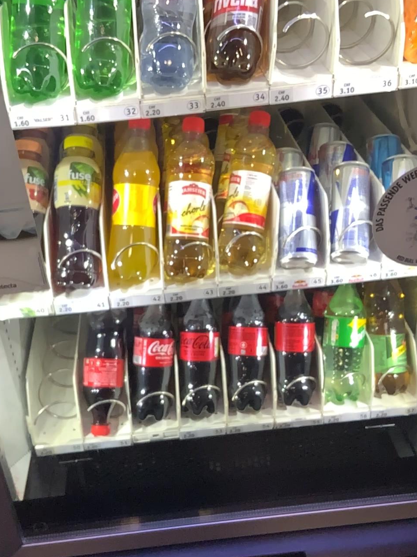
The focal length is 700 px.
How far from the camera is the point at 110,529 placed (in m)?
1.00

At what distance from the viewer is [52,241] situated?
1012 millimetres

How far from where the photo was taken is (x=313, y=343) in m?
1.14

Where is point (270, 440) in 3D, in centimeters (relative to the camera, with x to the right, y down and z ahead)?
(11, 28, 120)

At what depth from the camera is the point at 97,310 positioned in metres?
1.06

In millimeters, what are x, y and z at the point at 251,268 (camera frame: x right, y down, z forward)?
(63, -15, 1037)

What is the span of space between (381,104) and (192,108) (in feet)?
1.43

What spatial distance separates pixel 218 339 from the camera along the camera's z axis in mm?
1155

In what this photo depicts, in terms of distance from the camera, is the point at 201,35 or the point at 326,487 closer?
the point at 201,35

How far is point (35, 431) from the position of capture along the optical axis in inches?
45.5

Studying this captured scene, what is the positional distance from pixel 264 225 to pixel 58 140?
34 cm

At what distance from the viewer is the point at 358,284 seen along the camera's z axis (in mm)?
1185

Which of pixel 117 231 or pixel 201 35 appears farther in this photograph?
pixel 117 231

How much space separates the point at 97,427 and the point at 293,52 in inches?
25.4

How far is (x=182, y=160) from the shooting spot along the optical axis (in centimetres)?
105

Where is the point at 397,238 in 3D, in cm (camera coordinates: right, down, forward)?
(22, -5, 81)

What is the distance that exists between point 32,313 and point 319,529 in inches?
20.9

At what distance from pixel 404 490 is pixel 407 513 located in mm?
36

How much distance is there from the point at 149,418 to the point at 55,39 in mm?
627

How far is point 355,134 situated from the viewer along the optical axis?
128 cm
